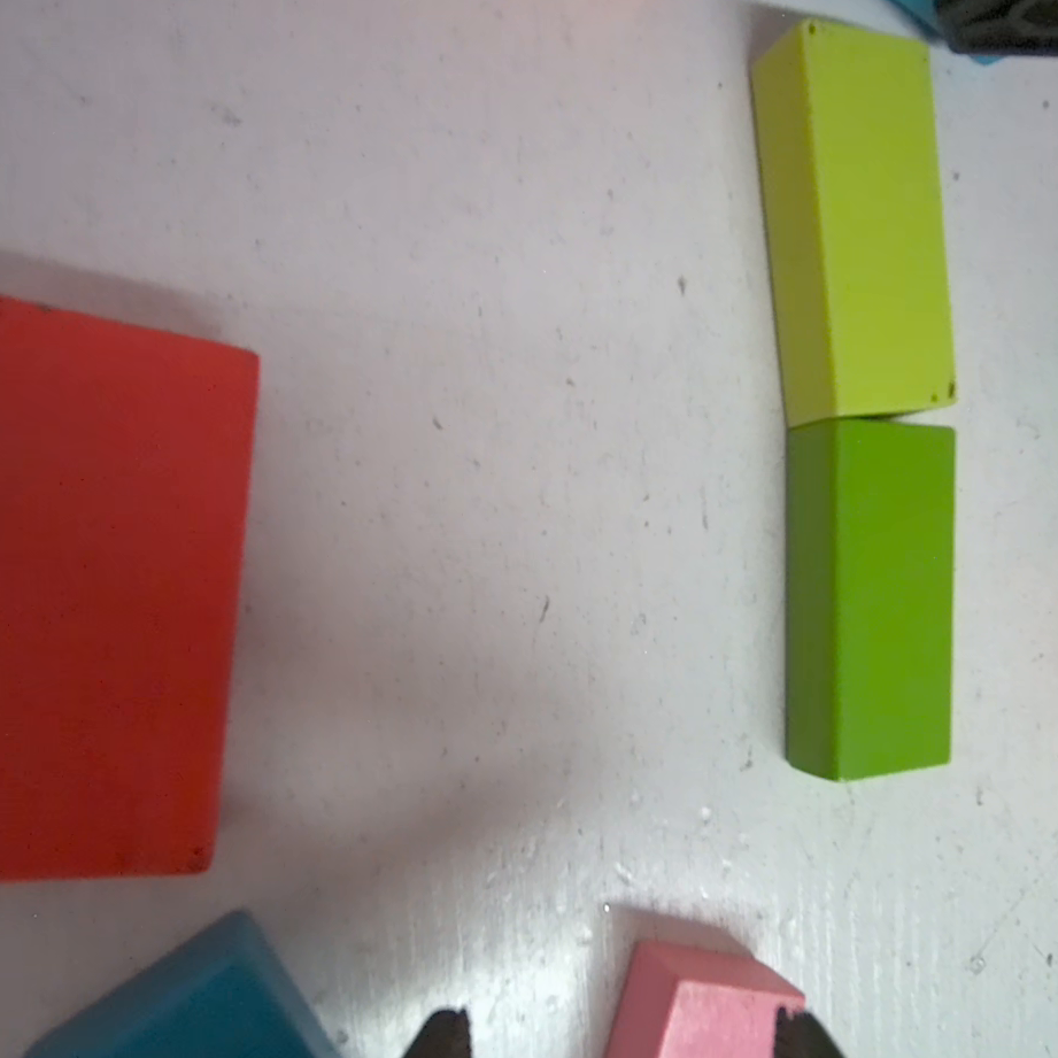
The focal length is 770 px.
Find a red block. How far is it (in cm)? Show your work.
Position in the image: (86, 582)
Endpoints: (58, 878), (111, 321)
Size in pixels = √((111 − 58)² + (878 − 321)²) = 560 px
Real size ≈ 6.1 cm
Depth = focal length × real size ÷ size in pixels = 770 × 6.1 ÷ 560 = 8.4 cm
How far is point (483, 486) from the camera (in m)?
0.121
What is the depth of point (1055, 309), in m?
0.176
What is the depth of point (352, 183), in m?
0.110
